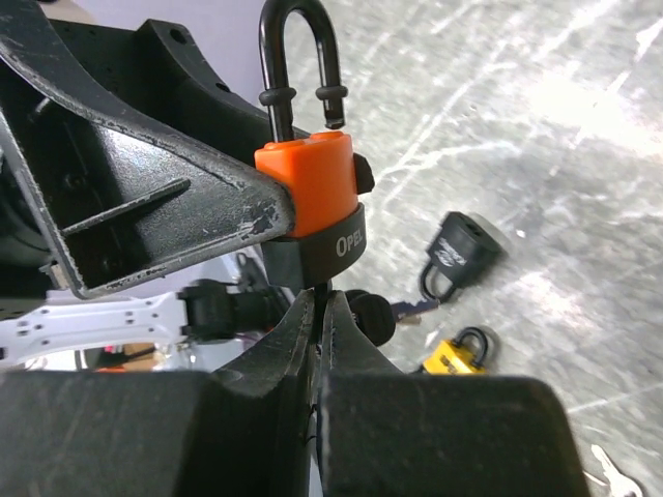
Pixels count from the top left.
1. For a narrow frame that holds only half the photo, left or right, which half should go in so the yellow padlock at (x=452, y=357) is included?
right
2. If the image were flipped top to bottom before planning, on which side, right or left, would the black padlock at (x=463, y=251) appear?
right
